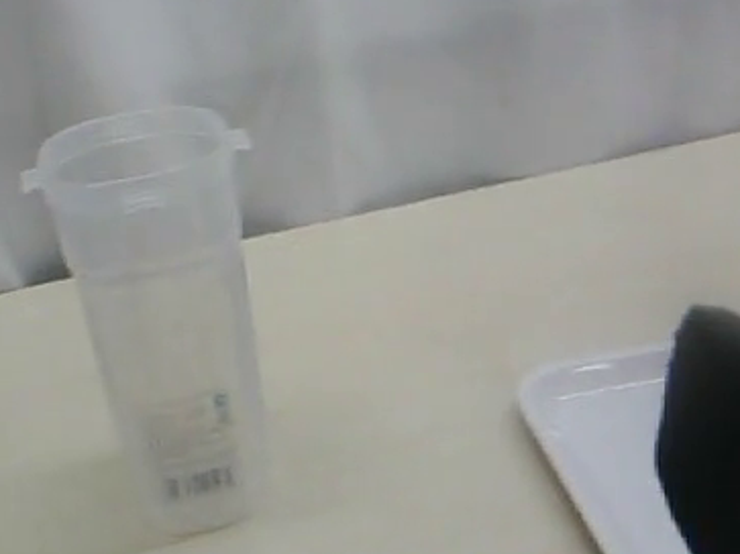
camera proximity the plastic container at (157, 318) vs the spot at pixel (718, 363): The spot at pixel (718, 363)
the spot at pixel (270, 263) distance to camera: 25.4 inches
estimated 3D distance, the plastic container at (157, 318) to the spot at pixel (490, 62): 14.5 inches
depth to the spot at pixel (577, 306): 22.5 inches
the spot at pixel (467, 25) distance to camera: 26.0 inches
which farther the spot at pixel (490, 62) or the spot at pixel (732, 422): The spot at pixel (490, 62)
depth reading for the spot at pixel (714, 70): 28.9 inches
